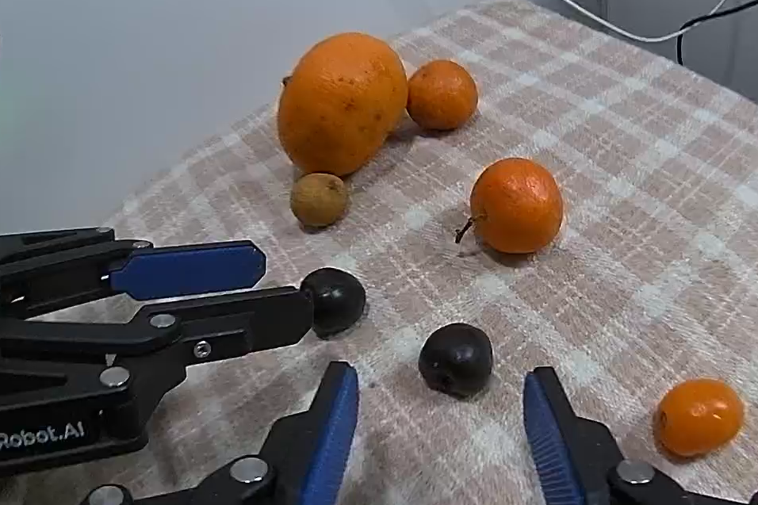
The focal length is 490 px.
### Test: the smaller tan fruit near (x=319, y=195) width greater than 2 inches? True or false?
false

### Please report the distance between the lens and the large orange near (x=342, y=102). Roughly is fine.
about 8 inches

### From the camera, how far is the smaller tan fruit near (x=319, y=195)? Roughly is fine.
about 8 inches

